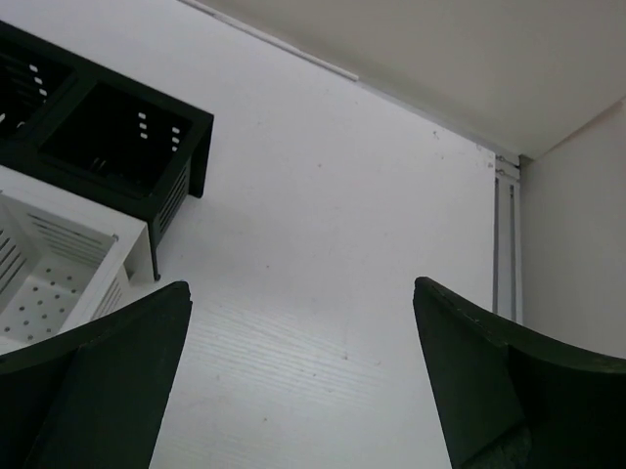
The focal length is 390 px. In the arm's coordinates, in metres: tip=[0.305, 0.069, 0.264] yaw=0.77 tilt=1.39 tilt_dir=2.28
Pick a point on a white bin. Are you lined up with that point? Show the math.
White bin: at (72, 253)
Going straight down, the gripper lands at: (226, 381)
Gap right in the picture ≈ -0.133 m
Gap up in the picture ≈ 0.079 m
Picture right, in the arm's axes = (cos(yaw), sin(yaw)) = (cos(0.77), sin(0.77)) = (0.718, 0.696)
Picture up, in the arm's axes = (-sin(yaw), cos(yaw)) = (-0.696, 0.718)
Move = gap right * picture right + gap up * picture up = -0.133 * (0.718, 0.696) + 0.079 * (-0.696, 0.718) = (-0.150, -0.036) m
Goal = tip + move = (0.305, 0.069) + (-0.150, -0.036) = (0.155, 0.033) m
Distance to move = sqrt((-0.150)^2 + (-0.036)^2) = 0.154 m
Lined up (within 0.02 m)? 0.154 >= 0.02, so no
